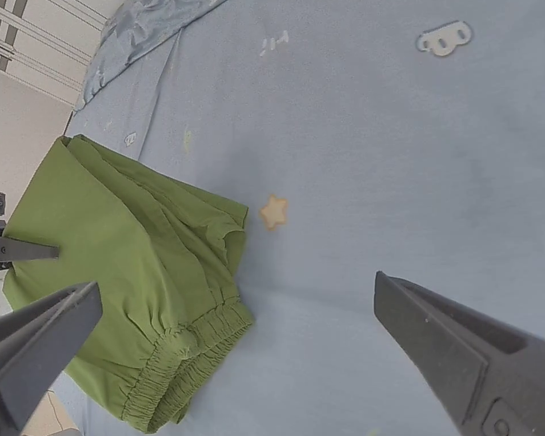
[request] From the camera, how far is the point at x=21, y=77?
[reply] 159.8 cm
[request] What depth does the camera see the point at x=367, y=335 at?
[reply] 22.8 cm
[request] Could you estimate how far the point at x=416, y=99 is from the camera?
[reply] 23.5 cm
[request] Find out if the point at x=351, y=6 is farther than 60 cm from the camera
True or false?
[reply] false
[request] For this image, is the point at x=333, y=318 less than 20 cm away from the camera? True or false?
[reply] false
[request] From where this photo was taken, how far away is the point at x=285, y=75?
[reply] 33.9 cm
